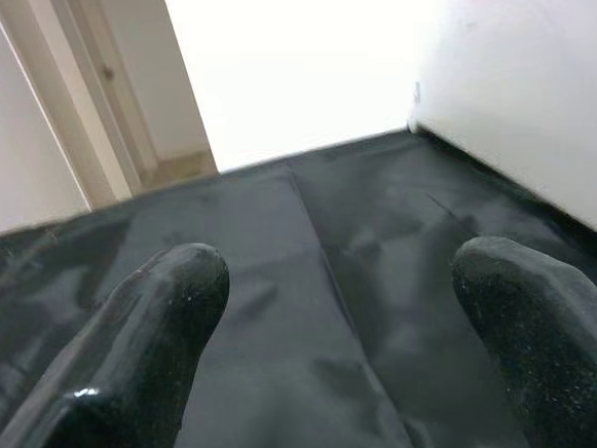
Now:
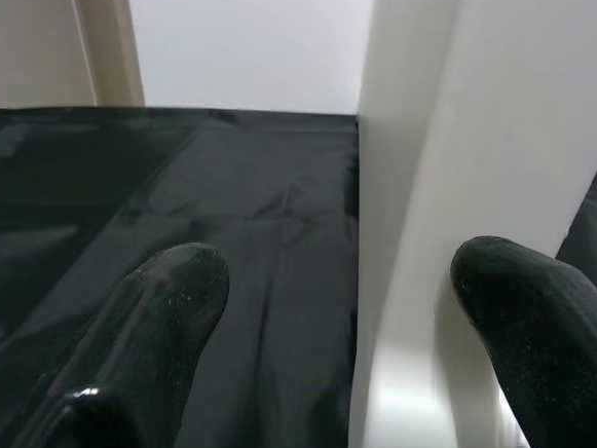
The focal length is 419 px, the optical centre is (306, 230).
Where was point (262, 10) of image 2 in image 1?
[312, 57]
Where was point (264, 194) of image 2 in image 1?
[425, 213]
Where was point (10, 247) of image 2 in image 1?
[288, 321]
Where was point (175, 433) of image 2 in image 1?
on the gripper
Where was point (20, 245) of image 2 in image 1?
[293, 317]
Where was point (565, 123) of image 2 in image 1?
out of view
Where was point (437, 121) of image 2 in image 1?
out of view
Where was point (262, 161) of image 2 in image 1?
[386, 187]
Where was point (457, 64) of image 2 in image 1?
out of view
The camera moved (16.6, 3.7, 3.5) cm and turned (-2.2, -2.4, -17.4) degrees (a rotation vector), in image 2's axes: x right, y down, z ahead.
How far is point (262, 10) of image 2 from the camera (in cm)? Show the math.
Same point in image 1: (312, 57)
Lens distortion: small
With the camera's turn undone = (312, 57) rotated by (2.2, 2.4, 17.4) degrees = (385, 50)
Shift in x = 385 − 262 = 123 px
Pixels from centre = 385 − 306 = 79 px
Depth = (focal length × move right − pixels from centre × move ahead) / shift = (419 × 16.6 − 79 × 3.5) / 123 = (6955.4 − 276.5) / 123 = 6678.9 / 123 = 54.3 cm
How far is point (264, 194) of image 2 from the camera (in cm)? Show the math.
Same point in image 1: (425, 213)
Lens distortion: small
With the camera's turn undone = (425, 213) rotated by (2.2, 2.4, 17.4) degrees = (446, 236)
Shift in x = 446 − 264 = 182 px
Pixels from centre = 446 − 306 = 140 px
Depth = (focal length × move right − pixels from centre × move ahead) / shift = (419 × 16.6 − 140 × 3.5) / 182 = (6955.4 − 490) / 182 = 6465.4 / 182 = 35.5 cm
